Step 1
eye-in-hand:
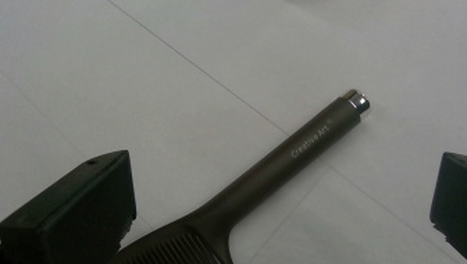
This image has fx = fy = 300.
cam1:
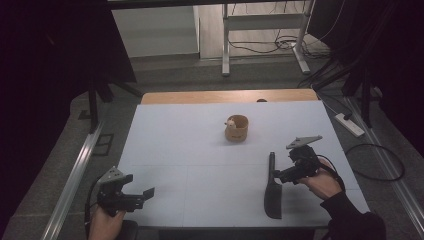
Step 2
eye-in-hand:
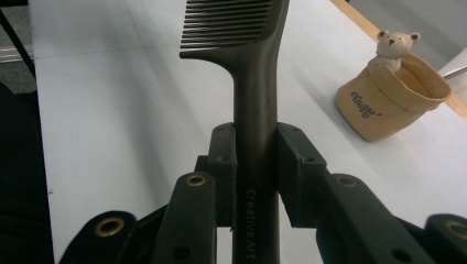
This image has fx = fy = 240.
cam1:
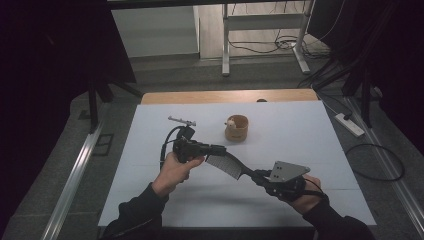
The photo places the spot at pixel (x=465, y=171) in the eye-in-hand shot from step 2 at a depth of 11.3 inches.
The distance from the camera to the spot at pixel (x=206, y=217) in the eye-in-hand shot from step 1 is 6.0 inches.
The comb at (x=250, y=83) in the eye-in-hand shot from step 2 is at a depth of 3.5 inches.
